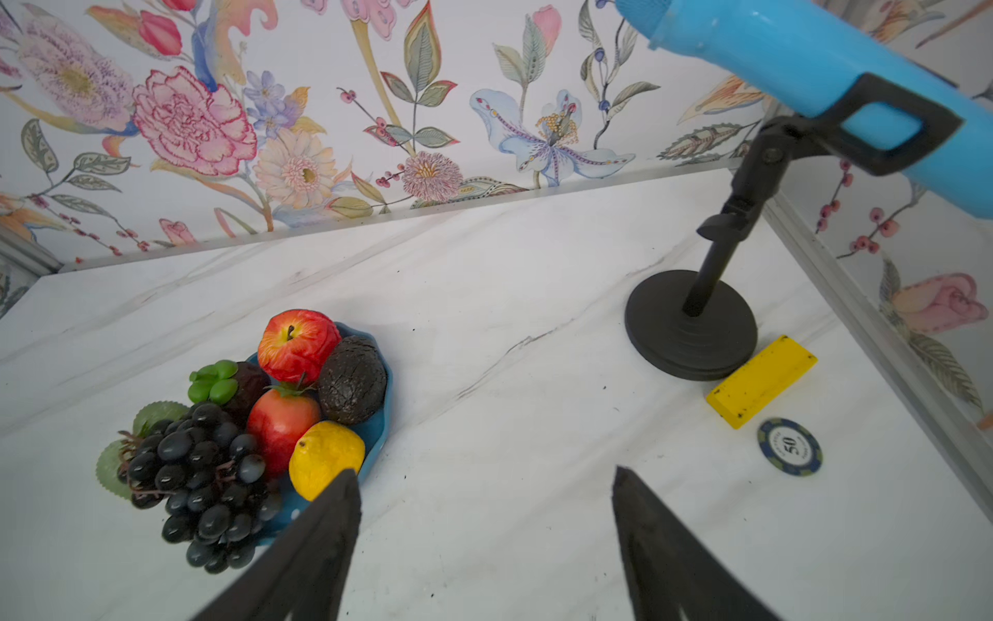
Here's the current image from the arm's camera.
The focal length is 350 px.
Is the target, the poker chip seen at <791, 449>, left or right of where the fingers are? Right, as far as I can tell.
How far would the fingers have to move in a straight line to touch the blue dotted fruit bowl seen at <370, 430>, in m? About 0.262 meters straight-line.
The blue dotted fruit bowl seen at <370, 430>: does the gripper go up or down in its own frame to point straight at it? Go down.
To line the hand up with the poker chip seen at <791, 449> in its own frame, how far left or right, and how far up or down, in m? It's 0.237 meters right and 0.131 meters down in the gripper's frame.
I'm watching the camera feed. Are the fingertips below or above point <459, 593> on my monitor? The fingertips appear above point <459, 593> in the frame.
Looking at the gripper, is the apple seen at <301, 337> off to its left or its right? Left, as far as I can tell.
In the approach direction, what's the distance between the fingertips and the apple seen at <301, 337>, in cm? That'd be 21.1 centimeters.
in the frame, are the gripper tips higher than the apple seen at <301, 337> No.
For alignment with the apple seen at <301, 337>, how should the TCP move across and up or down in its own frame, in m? In the gripper's own frame, pointing the fingers straight at the apple seen at <301, 337> calls for a shift of 0.173 meters left and 0.088 meters down.
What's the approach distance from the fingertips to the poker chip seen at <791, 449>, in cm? Roughly 13.1 centimeters ahead of the tips.
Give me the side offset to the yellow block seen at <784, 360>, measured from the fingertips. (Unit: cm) Around 25.2 centimeters right.
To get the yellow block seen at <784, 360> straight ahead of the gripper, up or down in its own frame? The gripper should go down.
